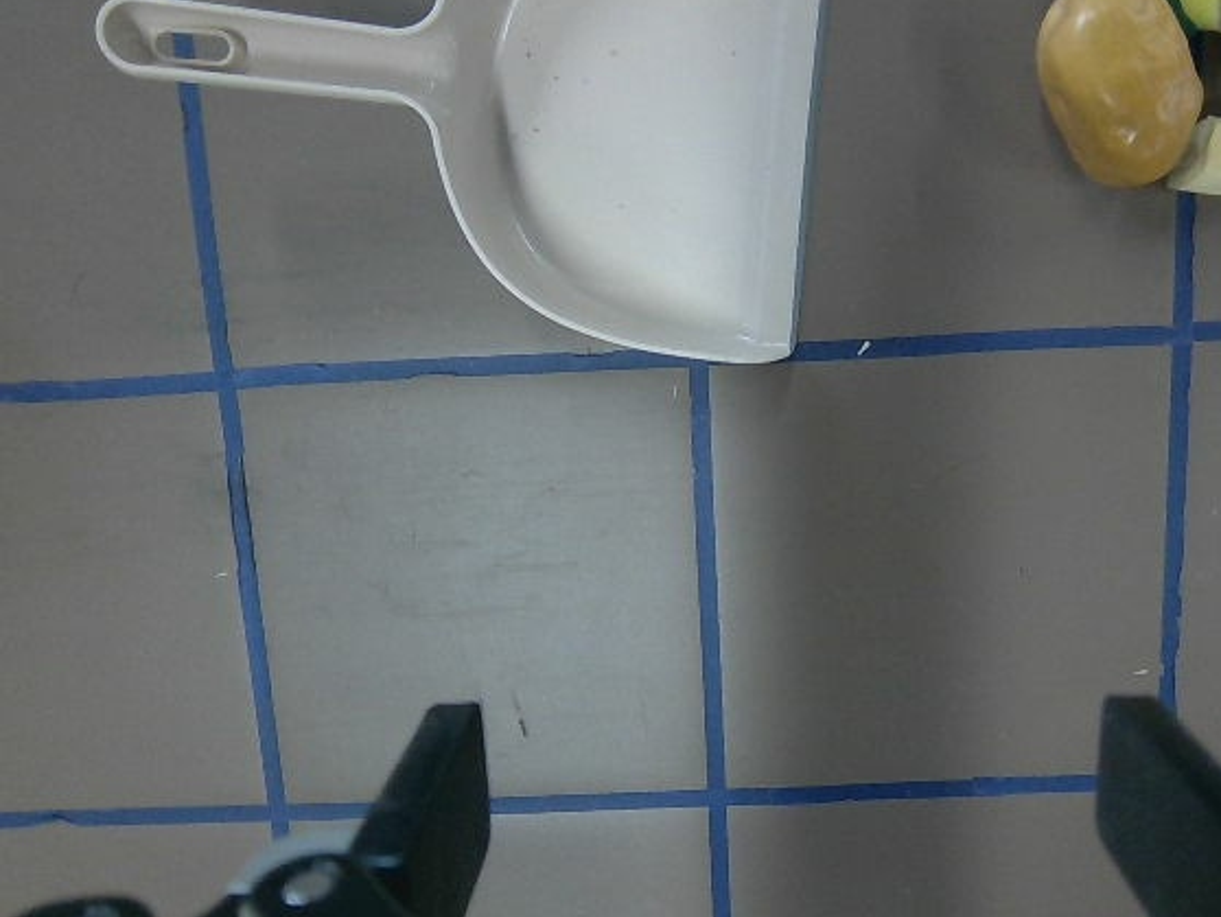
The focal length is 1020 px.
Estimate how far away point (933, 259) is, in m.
0.50
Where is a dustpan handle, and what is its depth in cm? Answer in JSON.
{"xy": [410, 62], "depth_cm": 42.7}
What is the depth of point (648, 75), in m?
0.48
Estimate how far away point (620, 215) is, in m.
0.50
